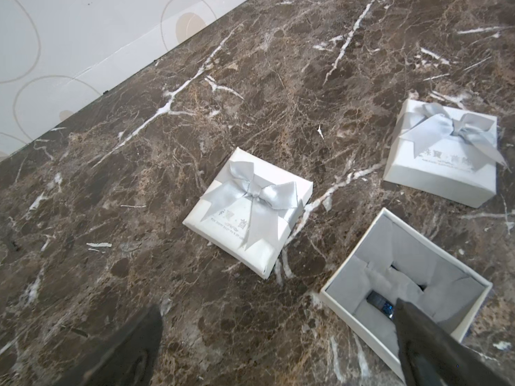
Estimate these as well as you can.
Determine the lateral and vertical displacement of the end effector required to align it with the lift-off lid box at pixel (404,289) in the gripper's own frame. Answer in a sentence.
Shift 8.1 centimeters to the right and 3.6 centimeters down.
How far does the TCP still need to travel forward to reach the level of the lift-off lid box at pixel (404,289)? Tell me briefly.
Something like 4.2 centimeters.
